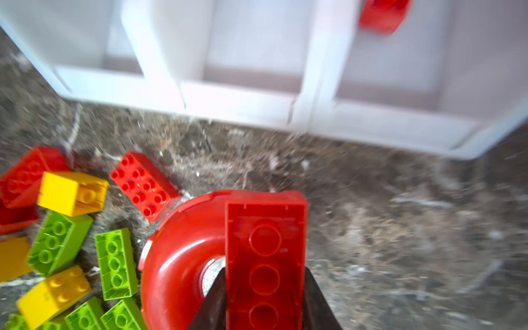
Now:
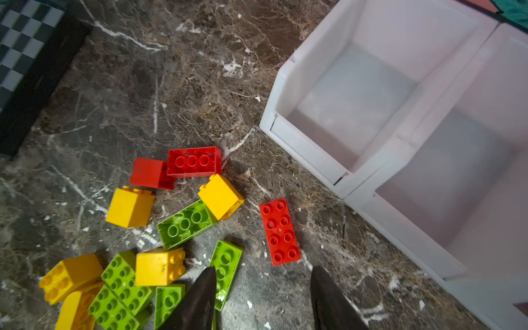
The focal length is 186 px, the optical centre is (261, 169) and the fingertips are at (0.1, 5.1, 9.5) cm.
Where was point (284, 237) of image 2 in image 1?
[144, 189]
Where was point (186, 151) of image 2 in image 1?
[13, 171]
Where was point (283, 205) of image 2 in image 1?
[130, 159]
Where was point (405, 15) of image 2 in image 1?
out of view
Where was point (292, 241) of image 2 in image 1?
[153, 187]
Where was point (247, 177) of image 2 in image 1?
[98, 157]
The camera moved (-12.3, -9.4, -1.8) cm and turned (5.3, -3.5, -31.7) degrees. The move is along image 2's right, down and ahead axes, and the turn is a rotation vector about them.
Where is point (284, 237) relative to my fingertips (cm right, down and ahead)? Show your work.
In image 1: (144, 189)
Lens distortion: small
Without the rotation = (144, 189) rotated by (-5.3, 3.5, 31.7) degrees = (161, 145)
Shift in x = 161 - 284 = -123 px
Pixels from centre = 161 - 261 = -100 px
Depth = (focal length * move right - pixels from centre * move ahead) / shift = (186 * (-12.3) - (-100) * (-1.8)) / (-123) = (-2287.8 - 180) / (-123) = -2467.8 / (-123) = 20.1 cm
Right of the camera ~ 2.4 cm
Down from the camera ~ 6.9 cm
Offset = (right, down, depth) - fingertips = (2.4, 6.9, 20.1) - (0.1, 5.1, 9.5) = (2.3, 1.8, 10.6) cm
Between the fingers? no
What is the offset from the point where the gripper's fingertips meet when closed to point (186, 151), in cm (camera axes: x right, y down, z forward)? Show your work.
In image 1: (13, 171)
Lens distortion: small
Without the rotation = (13, 171) rotated by (-5.3, 3.5, 31.7) degrees = (75, 71)
Shift in x = 75 - 186 = -111 px
Pixels from centre = 75 - 261 = -186 px
Depth = (focal length * move right - pixels from centre * move ahead) / shift = (186 * (-12.3) - (-186) * (-1.8)) / (-111) = (-2287.8 - 334.8) / (-111) = -2622.6 / (-111) = 23.6 cm
Right of the camera ~ -9.5 cm
Down from the camera ~ -2.1 cm
Offset = (right, down, depth) - fingertips = (-9.5, -2.1, 23.6) - (0.1, 5.1, 9.5) = (-9.6, -7.2, 14.1) cm
Between the fingers? no
